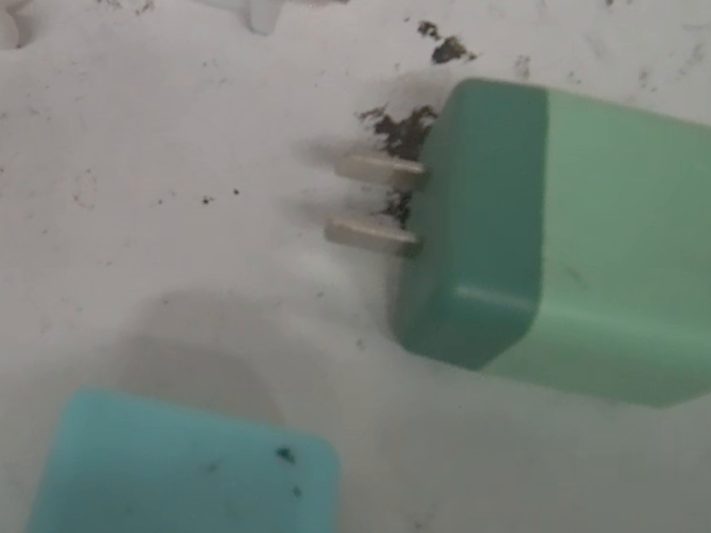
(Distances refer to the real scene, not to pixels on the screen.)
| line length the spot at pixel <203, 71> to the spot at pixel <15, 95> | 4.2cm |
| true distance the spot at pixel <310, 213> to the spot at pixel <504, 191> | 3.8cm |
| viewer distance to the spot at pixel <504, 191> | 10.7cm |
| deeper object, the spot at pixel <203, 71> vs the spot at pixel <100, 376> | the spot at pixel <203, 71> |
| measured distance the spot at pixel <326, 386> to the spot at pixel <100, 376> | 4.1cm |
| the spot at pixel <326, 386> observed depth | 11.7cm |
